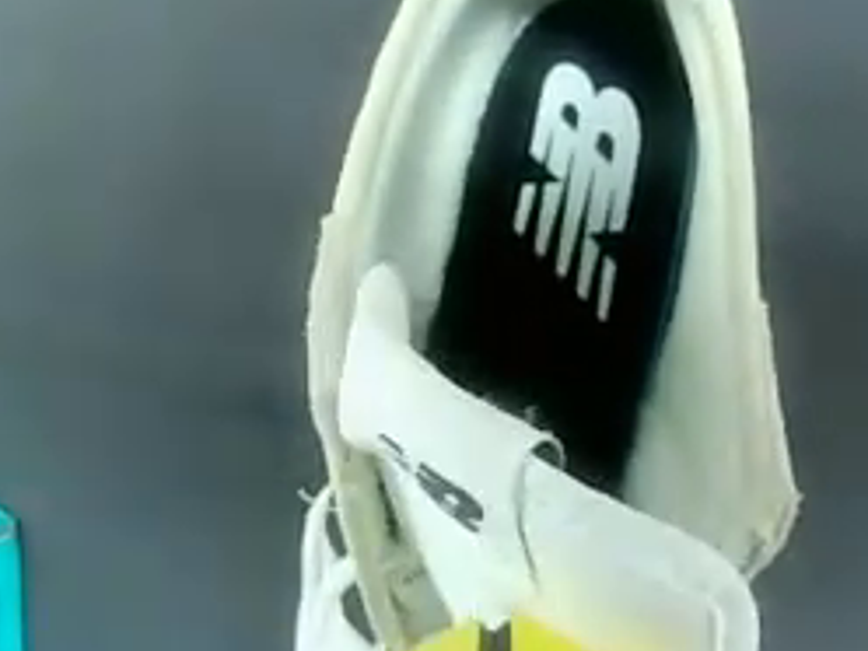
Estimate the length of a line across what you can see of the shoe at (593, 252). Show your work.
True span ≈ 8.4 cm
Endpoints: (320, 247), (757, 256)
Span in the image = √((757 − 320)² + (256 − 247)²) = 437 px
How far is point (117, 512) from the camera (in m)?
0.231
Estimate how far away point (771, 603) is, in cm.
20.6
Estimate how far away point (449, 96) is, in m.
0.152
